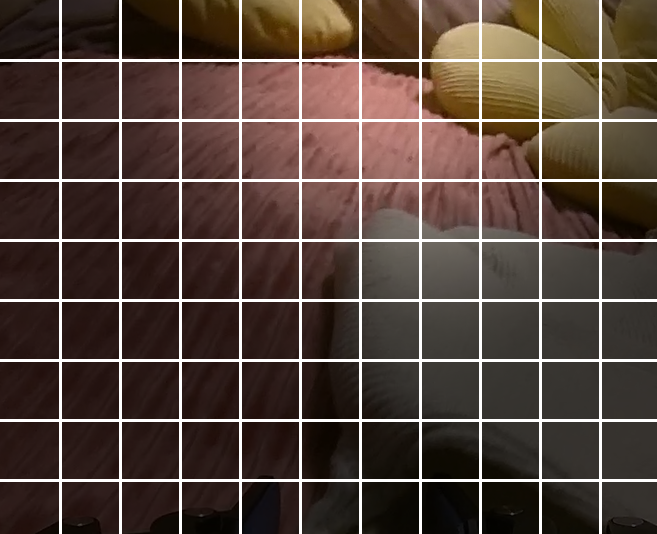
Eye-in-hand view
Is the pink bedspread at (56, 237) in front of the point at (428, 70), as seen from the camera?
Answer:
yes
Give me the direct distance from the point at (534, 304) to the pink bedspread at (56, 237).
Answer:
0.244 metres
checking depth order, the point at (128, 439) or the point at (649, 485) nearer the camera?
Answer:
the point at (649, 485)
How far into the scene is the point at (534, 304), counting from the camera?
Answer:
0.244 metres
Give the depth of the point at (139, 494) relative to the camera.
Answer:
0.158 metres
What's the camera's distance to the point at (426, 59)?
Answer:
0.625 metres
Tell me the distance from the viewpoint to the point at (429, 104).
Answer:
0.546 metres
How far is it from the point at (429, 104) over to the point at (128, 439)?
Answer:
0.466 metres
